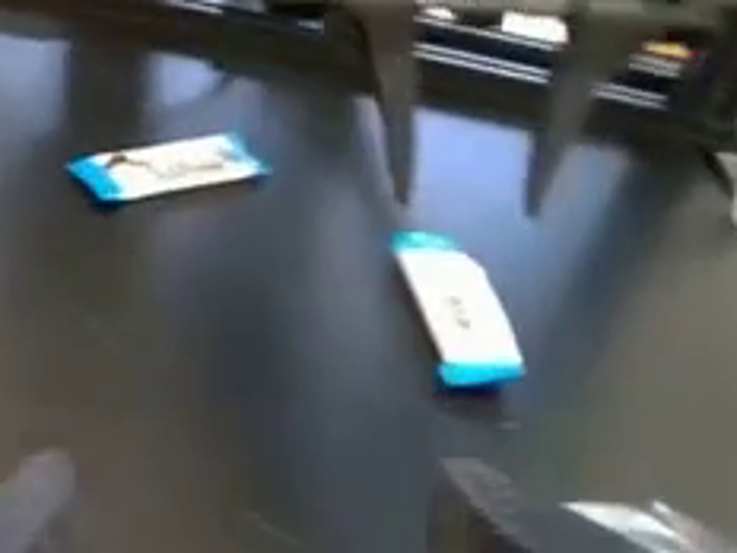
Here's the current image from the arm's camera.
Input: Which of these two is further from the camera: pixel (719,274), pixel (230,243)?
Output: Pixel (719,274)
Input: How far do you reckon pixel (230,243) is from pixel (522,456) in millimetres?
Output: About 152 millimeters
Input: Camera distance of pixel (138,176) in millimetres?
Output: About 468 millimeters
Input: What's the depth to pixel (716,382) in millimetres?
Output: About 487 millimeters
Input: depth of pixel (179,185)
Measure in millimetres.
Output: About 475 millimeters
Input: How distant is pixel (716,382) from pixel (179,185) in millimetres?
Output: About 250 millimeters
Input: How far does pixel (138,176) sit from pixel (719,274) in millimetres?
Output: About 297 millimeters
